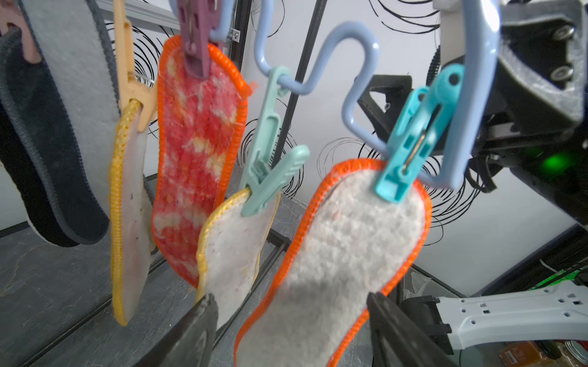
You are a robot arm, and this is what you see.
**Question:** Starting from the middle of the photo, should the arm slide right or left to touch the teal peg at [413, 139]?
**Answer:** right

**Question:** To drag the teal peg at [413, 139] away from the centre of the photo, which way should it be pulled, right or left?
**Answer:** right

